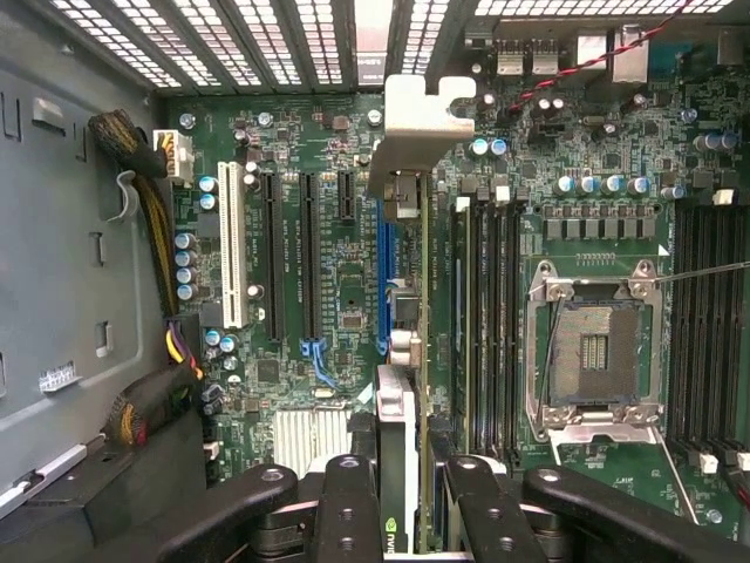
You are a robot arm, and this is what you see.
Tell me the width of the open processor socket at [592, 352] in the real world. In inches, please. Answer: 3.0 inches
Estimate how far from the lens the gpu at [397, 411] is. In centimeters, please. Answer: 13.9 centimeters
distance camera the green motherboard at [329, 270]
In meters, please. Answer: 0.253 meters
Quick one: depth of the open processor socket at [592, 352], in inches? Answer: 10.1 inches
